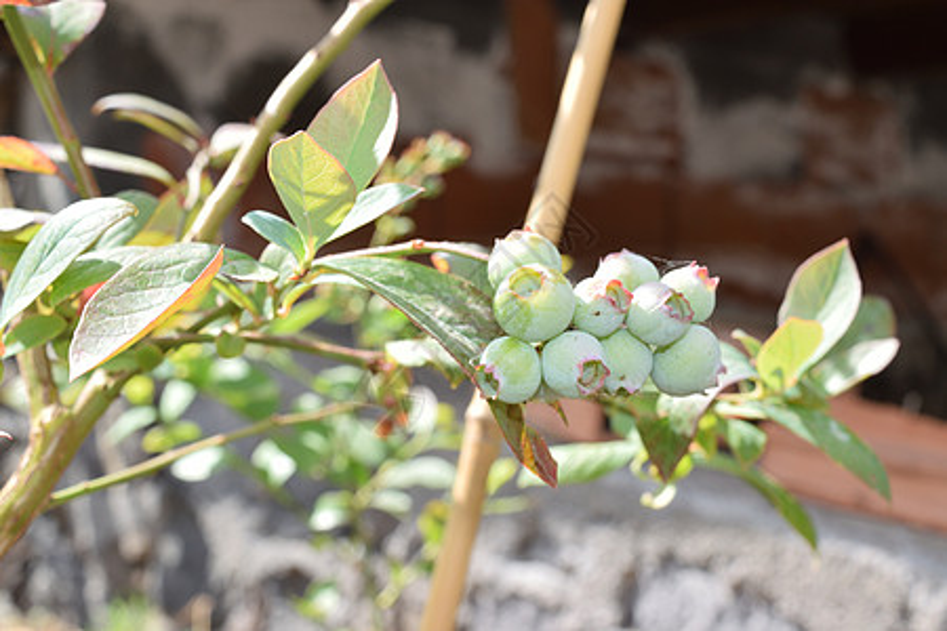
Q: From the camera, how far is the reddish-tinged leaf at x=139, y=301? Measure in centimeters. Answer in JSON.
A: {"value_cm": 24.7}
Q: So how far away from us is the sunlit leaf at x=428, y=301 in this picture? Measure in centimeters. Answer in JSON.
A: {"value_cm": 25.4}
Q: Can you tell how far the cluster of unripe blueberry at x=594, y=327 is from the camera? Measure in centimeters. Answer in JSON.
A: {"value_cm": 24.2}
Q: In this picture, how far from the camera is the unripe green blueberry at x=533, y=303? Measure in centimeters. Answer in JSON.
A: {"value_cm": 23.9}
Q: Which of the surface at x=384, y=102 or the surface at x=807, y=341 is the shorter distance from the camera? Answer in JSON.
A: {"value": "surface at x=384, y=102"}
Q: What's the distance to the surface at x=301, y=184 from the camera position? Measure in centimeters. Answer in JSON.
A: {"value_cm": 25.9}
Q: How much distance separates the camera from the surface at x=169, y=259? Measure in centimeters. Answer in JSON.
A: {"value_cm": 25.4}
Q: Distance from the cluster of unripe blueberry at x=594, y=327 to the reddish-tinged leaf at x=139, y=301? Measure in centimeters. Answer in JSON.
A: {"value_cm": 7.1}
